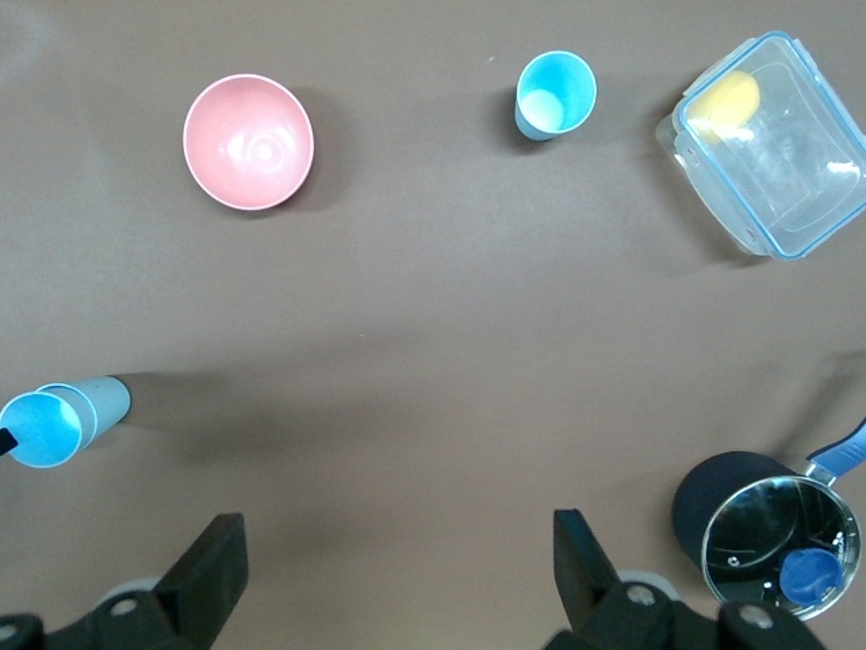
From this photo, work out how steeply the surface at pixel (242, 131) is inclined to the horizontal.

Approximately 23 degrees.

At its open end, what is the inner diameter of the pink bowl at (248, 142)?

Approximately 12.3 cm.

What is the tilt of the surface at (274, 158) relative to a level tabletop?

Approximately 5 degrees.

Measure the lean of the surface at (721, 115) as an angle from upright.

Approximately 82 degrees.

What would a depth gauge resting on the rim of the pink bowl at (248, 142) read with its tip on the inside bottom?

Approximately 3.7 cm.

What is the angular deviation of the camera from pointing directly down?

Approximately 8 degrees.

